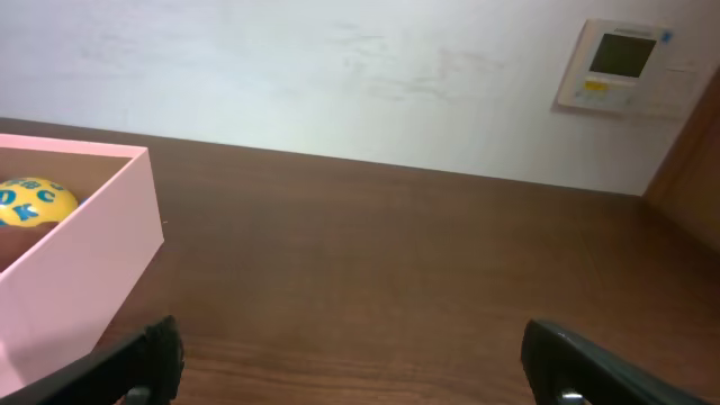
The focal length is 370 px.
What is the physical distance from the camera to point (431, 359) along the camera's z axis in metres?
0.292

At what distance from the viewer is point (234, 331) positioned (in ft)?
0.949

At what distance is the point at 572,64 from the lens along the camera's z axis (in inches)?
21.02

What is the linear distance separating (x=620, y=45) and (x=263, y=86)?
1.729 ft

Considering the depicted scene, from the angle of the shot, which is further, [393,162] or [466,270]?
[393,162]

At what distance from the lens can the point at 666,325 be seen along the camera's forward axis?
36.4cm

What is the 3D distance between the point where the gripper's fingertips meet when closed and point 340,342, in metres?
0.215

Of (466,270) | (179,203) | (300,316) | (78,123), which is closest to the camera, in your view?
(300,316)

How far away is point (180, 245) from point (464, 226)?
13.30 inches

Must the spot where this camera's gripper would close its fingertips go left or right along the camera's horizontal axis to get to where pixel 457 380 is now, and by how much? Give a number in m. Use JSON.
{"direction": "right", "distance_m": 0.077}

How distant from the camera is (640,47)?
0.519 meters

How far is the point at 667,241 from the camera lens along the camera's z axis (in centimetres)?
51.8

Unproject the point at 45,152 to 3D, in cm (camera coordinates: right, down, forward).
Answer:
(-26.8, -4.2, 31.2)

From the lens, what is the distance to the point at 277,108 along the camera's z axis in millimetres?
586

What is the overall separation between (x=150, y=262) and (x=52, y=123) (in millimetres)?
443

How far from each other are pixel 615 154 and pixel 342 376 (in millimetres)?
598

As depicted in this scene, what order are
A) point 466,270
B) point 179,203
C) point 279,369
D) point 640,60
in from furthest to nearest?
1. point 640,60
2. point 179,203
3. point 466,270
4. point 279,369

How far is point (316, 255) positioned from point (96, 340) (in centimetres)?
19.7

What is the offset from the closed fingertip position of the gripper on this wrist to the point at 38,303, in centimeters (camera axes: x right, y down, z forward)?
(-17.6, 2.2, 10.6)

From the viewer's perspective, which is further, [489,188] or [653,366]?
[489,188]

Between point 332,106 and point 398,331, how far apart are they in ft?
1.261

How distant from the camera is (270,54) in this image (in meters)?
0.546

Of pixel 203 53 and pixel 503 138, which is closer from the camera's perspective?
pixel 203 53

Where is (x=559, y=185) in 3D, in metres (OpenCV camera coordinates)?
(0.359, -0.028, 0.643)

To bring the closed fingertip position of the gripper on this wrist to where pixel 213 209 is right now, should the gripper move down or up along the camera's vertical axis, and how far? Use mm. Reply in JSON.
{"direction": "up", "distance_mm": 25}

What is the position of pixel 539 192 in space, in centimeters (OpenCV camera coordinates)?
(30.5, -1.4, 60.7)

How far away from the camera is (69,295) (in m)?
0.226
